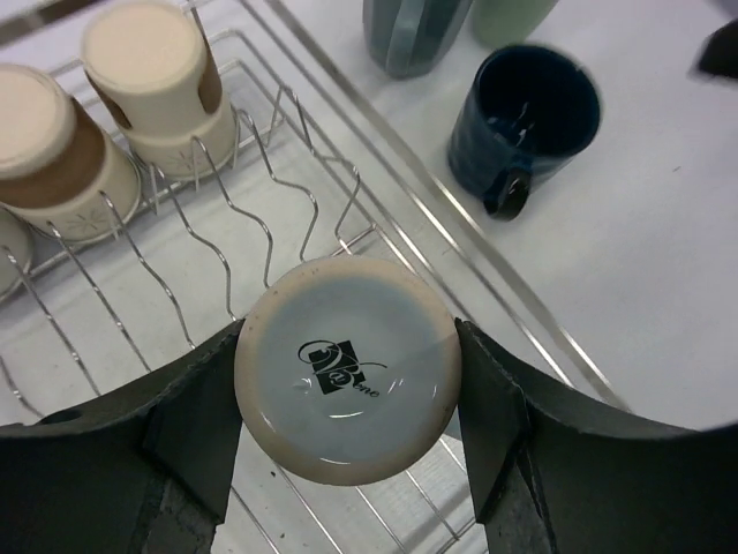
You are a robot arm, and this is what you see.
Query: Can you tell if the spot at 577,253 is more than 20 centimeters away from the camera?
Result: Yes.
Query: Tell me the distance from the viewpoint to the spot at 492,264.
Result: 35.2 centimeters or so.
Query: is the camera less than 80 centimeters away from the spot at 317,124
Result: Yes.
Query: Is the spot at 389,305 in front of the spot at 328,217, as seen from the camera?
Result: Yes.
Query: How far away does the spot at 639,149 sit from the point where this was shot?
Result: The depth is 39.6 centimeters.
Query: Estimate how far the spot at 492,264 lies from the spot at 639,149 in the physical scene.
Result: 18.3 centimeters
Query: Between the spot at 317,124 and the spot at 603,69, what's the distance?
Result: 27.3 centimeters or so.
